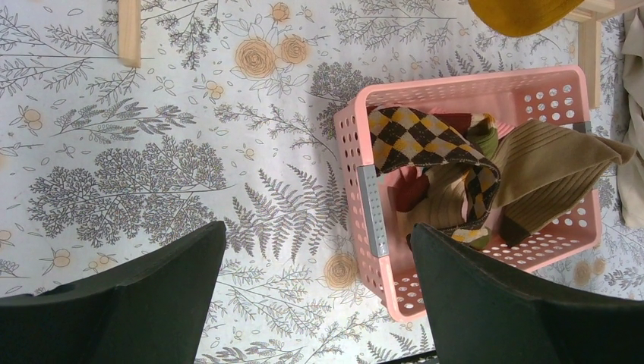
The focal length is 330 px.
Q: lateral offset of the pink basket located at <540, 94> from the end effector's fingertips. Give it in inches. Roughly is fine. Leave out the unit. Positive means left. -11
If the gripper moves 20 inches in the direction it points, is it still short of the pink basket located at <540, 94>, or not? no
